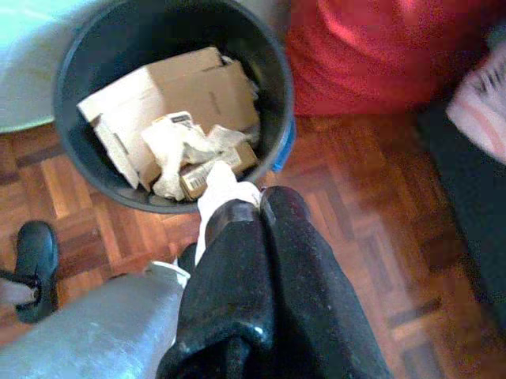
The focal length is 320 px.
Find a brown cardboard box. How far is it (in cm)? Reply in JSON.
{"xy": [192, 82], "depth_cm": 50.6}
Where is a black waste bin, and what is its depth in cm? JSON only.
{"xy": [134, 33], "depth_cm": 46.4}
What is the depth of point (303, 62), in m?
0.536
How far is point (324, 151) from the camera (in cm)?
69.0
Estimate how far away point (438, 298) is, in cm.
67.0
